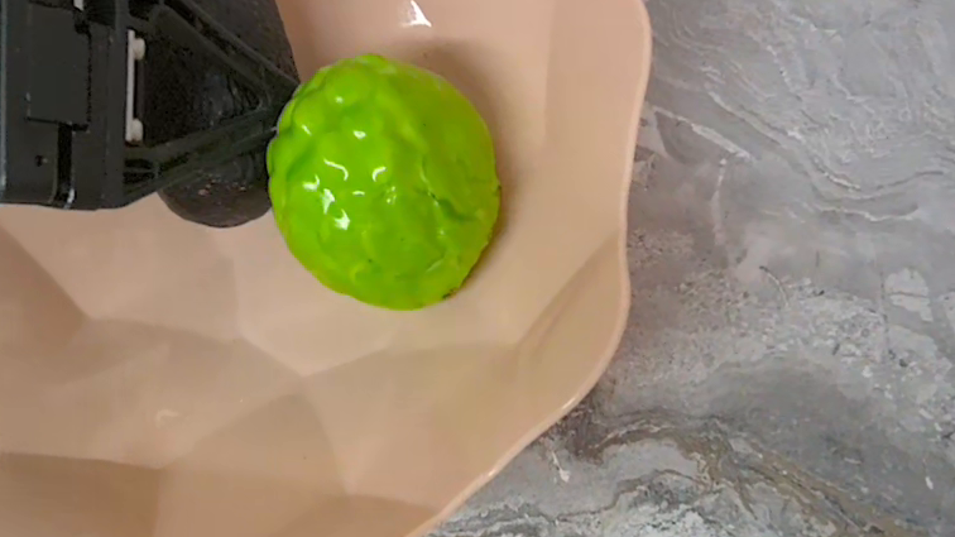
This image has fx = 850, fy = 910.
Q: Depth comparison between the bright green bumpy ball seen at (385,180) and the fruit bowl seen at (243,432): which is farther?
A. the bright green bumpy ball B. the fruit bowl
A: B
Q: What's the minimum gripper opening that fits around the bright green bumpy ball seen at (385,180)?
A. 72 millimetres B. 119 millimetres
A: A
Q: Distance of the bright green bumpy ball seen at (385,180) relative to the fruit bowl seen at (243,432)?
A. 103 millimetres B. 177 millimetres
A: A
